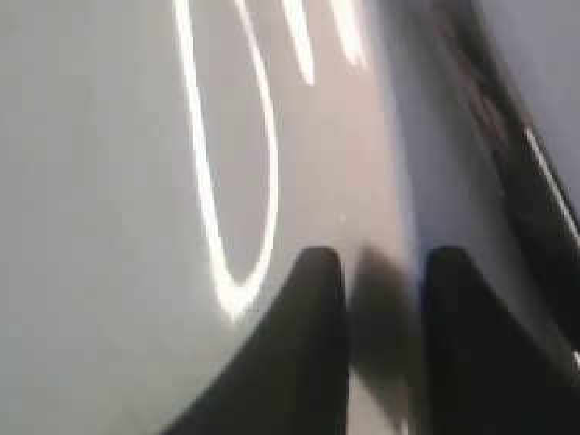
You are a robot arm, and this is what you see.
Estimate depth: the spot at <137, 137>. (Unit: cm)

Depth: 15.6 centimetres.

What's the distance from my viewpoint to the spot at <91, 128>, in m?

It's about 0.159 metres away.

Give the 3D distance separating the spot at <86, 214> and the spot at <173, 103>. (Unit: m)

They're about 0.031 metres apart.

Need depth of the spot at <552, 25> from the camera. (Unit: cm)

12.5 centimetres from the camera.

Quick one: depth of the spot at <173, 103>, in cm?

Estimated at 15.1 centimetres.

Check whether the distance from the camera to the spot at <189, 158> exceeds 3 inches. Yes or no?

Yes.

